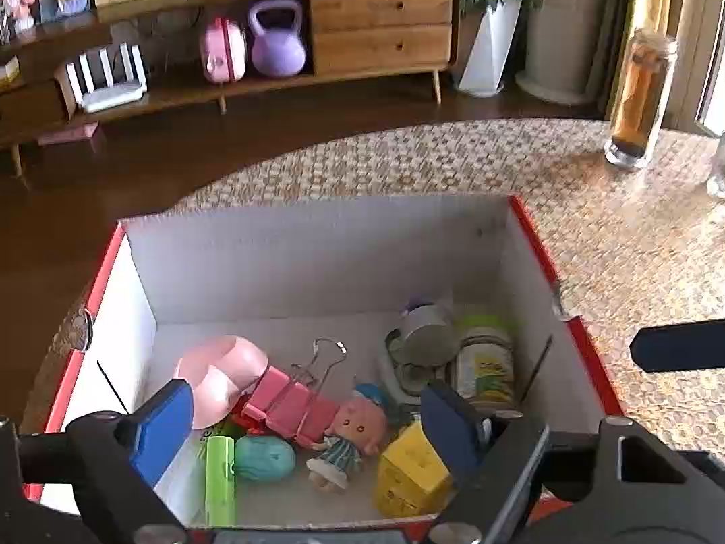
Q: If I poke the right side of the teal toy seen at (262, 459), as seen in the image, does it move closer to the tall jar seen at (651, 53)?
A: no
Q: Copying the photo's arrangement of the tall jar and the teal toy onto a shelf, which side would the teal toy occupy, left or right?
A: left
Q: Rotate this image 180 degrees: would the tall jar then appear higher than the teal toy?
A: no
